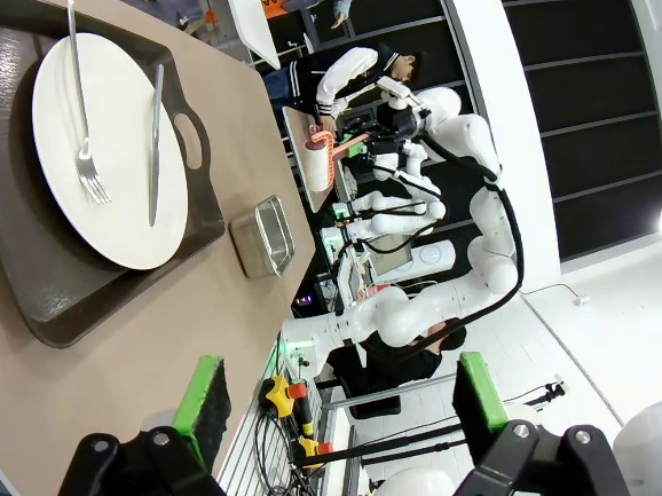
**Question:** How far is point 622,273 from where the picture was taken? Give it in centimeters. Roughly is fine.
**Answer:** 404 cm.

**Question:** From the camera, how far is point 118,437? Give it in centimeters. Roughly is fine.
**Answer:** 29 cm.

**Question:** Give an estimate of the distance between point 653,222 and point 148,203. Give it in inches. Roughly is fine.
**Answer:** 233 in.

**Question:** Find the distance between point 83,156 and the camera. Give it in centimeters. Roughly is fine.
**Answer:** 32 cm.

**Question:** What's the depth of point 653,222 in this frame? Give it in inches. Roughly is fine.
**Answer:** 171 in.

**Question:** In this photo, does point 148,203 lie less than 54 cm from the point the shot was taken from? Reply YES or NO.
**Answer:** YES.

